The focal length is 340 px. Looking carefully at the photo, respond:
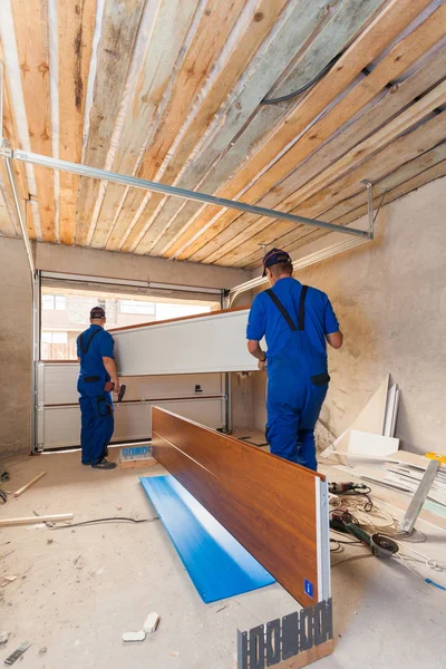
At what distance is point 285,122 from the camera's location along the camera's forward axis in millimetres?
2217

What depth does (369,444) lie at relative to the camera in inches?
135

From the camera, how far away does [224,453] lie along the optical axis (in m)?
2.10

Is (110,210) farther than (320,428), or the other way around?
(320,428)

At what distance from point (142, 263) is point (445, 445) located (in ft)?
14.2

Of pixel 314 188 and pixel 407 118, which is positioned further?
pixel 314 188

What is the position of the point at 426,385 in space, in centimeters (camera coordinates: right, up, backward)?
(183, -46, -308)

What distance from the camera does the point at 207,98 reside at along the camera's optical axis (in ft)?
6.59

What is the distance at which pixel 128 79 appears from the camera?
1.90 m

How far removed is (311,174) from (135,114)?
1.48m

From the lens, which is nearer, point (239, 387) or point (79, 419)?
point (79, 419)

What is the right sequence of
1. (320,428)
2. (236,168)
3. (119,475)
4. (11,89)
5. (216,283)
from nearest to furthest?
(11,89)
(236,168)
(119,475)
(320,428)
(216,283)

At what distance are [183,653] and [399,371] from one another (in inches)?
114

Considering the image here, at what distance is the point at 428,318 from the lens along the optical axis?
121 inches

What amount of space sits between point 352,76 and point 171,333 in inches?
97.0

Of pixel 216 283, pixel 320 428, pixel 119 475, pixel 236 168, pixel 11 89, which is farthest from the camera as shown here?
pixel 216 283

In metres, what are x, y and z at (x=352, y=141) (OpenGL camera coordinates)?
(0.92, 1.37, -2.44)

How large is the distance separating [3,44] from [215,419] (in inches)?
195

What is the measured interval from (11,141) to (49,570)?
276 centimetres

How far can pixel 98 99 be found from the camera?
2031 millimetres

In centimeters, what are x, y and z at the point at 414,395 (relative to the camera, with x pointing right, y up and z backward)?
(178, -56, -319)

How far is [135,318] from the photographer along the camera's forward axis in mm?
14422

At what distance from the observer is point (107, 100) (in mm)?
2041
